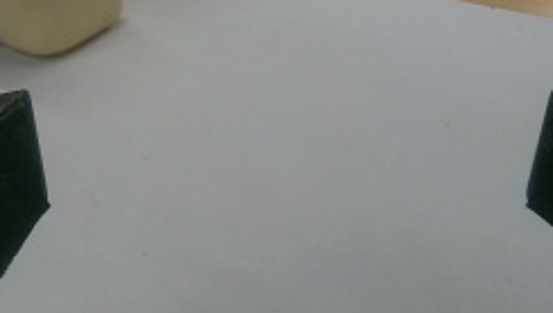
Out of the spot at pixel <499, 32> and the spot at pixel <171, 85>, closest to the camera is the spot at pixel <171, 85>.
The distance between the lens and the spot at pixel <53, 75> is 0.302 m.
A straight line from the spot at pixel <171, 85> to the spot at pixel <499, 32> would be 0.226 m long.
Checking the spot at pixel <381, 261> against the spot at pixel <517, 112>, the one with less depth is the spot at pixel <381, 261>.
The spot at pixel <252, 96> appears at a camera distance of 0.285 m.
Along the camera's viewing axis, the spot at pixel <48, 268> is 0.196 m out.
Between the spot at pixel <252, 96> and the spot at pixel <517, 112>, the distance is 0.145 m.
